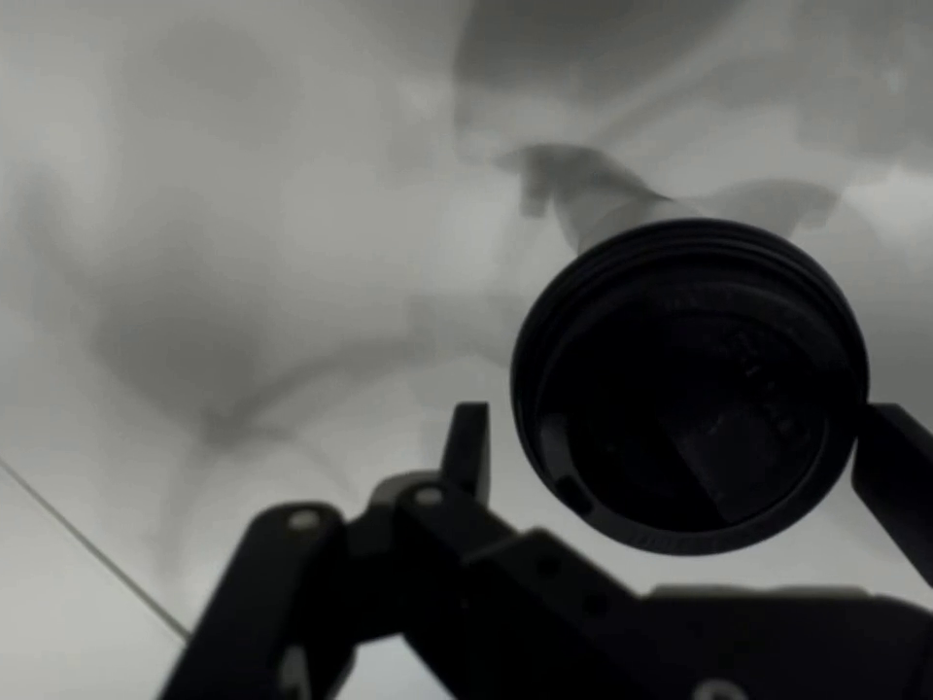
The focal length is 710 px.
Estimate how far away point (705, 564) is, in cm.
29.5
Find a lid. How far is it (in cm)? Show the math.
Position in the image: (687, 379)
Edge pixels: (519, 335), (854, 435)
Size in pixels = √((854 − 519)² + (435 − 335)²) = 350 px
Physical size ≈ 7.8 cm
Depth = focal length × physical size ÷ size in pixels = 710 × 7.8 ÷ 350 = 15.8 cm
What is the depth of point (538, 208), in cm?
23.5
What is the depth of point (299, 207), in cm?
23.9
